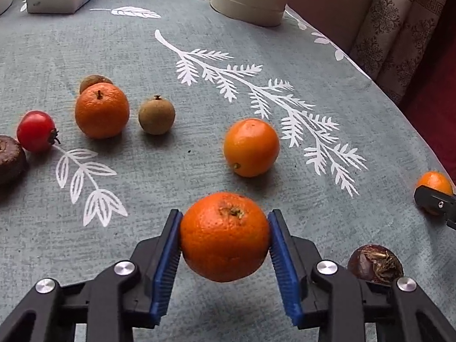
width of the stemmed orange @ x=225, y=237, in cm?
3.7 centimeters, roughly.
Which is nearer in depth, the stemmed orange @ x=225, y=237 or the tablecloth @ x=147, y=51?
It looks like the stemmed orange is nearer.
